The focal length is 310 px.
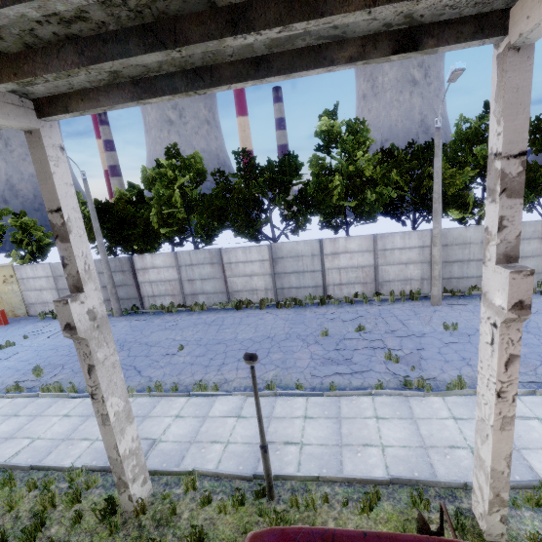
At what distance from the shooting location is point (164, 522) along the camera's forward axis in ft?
20.9

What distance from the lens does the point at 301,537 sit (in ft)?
7.14

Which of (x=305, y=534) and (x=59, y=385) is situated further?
(x=59, y=385)

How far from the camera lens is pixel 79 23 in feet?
11.4

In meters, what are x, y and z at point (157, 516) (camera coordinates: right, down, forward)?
(-2.36, 5.15, 6.52)

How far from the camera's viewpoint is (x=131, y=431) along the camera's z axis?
21.6ft

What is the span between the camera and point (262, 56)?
4309mm

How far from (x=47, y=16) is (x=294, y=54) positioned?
8.99 ft

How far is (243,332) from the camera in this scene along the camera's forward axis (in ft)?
50.6

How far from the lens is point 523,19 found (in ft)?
11.2

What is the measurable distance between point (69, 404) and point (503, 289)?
13216 millimetres

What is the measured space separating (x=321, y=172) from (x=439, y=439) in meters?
17.1

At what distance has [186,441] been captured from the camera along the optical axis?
8.58 metres

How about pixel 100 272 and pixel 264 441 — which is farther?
pixel 100 272

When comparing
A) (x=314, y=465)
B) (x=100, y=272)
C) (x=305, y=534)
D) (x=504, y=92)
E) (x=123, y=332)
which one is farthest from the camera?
(x=100, y=272)

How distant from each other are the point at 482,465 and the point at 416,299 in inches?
488

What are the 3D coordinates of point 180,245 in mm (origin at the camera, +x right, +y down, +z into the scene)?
(-6701, -1886, 23824)

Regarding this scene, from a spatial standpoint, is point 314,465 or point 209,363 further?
point 209,363

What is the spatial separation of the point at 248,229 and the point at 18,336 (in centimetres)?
1488

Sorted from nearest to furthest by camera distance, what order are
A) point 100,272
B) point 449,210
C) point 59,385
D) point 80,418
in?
point 80,418 < point 59,385 < point 449,210 < point 100,272

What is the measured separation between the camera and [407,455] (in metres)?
7.07

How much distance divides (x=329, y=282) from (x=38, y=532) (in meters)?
15.2

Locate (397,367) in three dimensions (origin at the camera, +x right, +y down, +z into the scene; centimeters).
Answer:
(448, 341, 1072)
